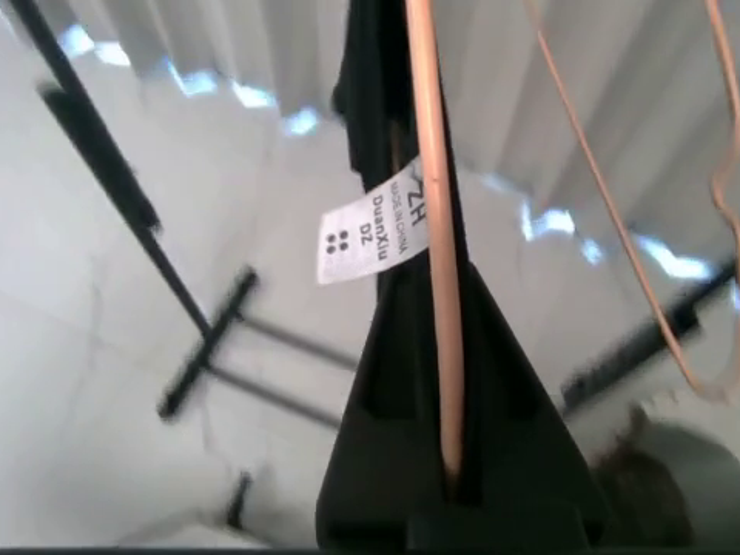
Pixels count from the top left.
The distance from the camera to pixel (537, 221) is 136 centimeters.
The distance from the camera to pixel (733, 198) is 107 centimeters.
The distance from the camera to pixel (245, 162) is 145 centimeters.
The distance from the camera to pixel (723, 349) is 124 centimeters.
The distance from the camera to pixel (239, 441) is 110 centimeters.
The distance from the camera to pixel (674, 191) is 114 centimeters.
The range from the camera to pixel (319, 97) is 147 centimeters.
